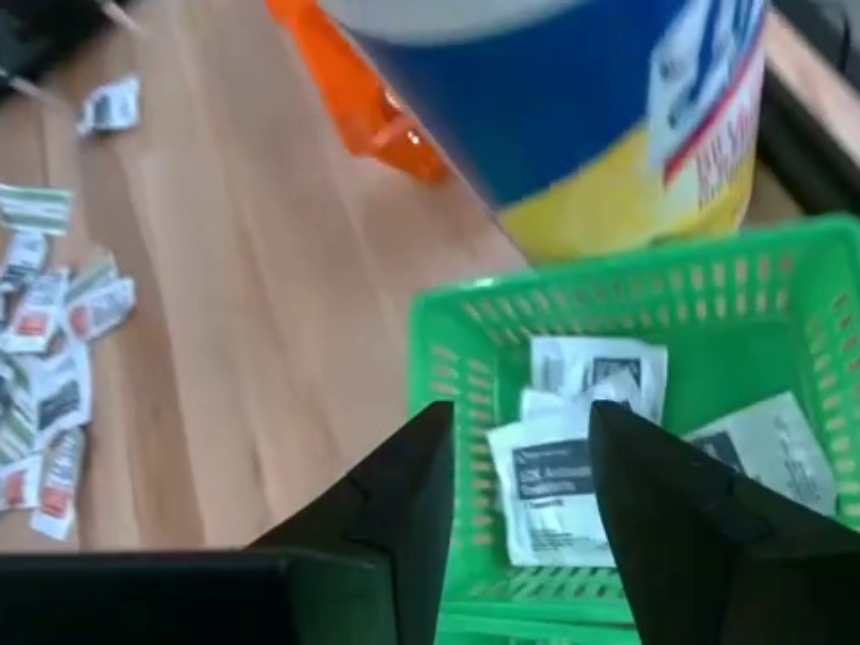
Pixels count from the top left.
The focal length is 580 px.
What side-to-side motion aligns the claw with the green bin at <760, 301>, in cm? Return JSON. Count right as positive. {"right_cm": 9.5}
Straight-line distance, gripper fingertips to the white packet at <577, 361>, in cm? Return JSON. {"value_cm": 12.9}
Work out how far the green bin at <760, 301> is from the camera's viewpoint. Answer in cm. Return JSON. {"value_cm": 21.2}
